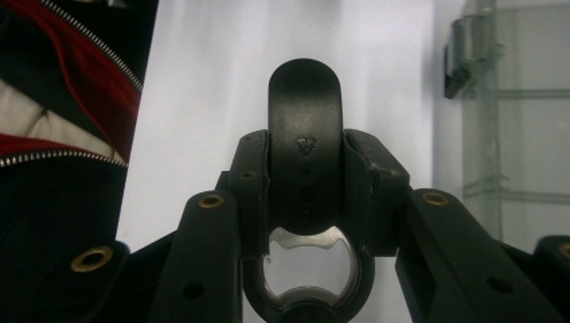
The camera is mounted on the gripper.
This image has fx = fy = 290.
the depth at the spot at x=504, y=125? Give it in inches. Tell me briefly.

The spot at x=504, y=125 appears at a camera distance of 5.4 inches.

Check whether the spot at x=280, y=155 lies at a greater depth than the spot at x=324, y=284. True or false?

false

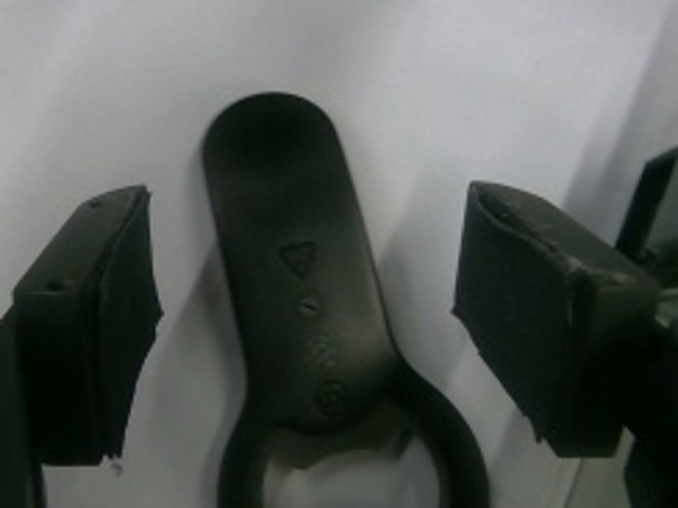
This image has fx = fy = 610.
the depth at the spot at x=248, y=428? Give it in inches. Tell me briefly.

The spot at x=248, y=428 appears at a camera distance of 4.0 inches.

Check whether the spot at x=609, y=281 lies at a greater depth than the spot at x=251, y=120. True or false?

false

